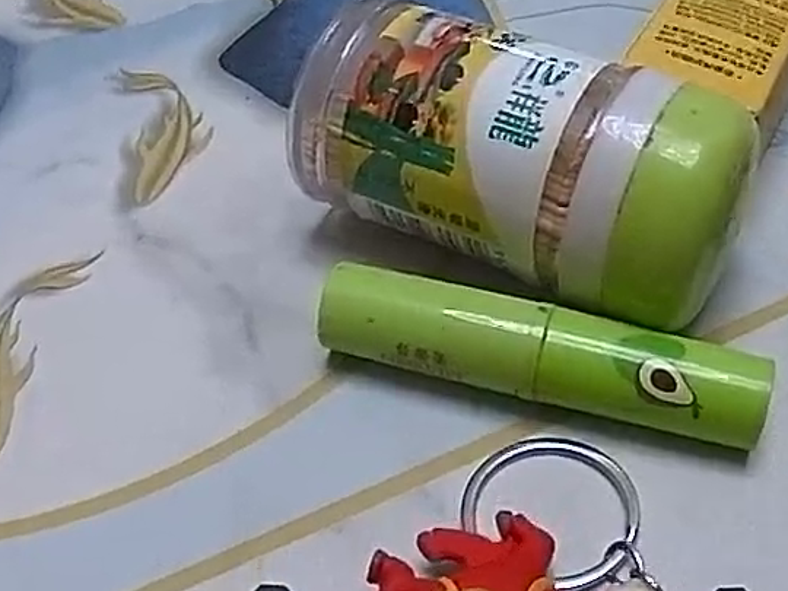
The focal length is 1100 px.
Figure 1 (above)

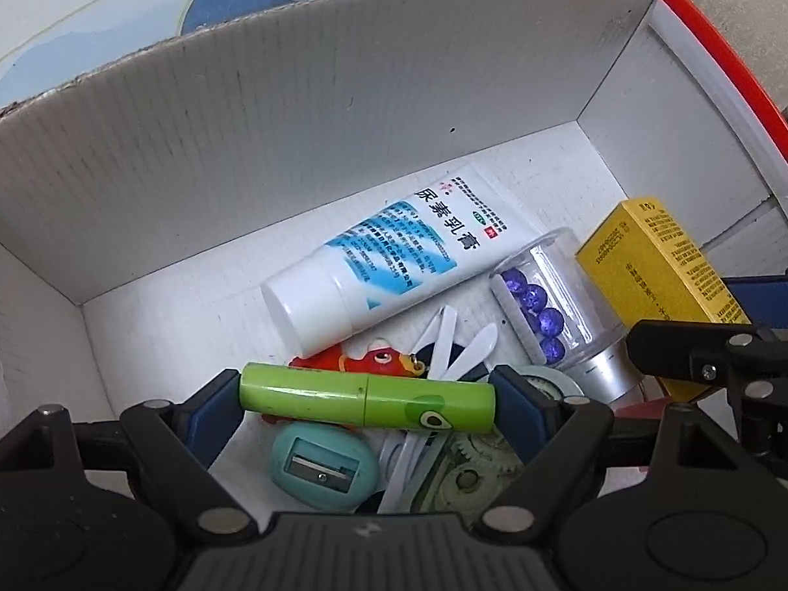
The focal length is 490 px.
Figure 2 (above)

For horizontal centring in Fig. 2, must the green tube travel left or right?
Right.
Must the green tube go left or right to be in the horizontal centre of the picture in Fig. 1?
Left.
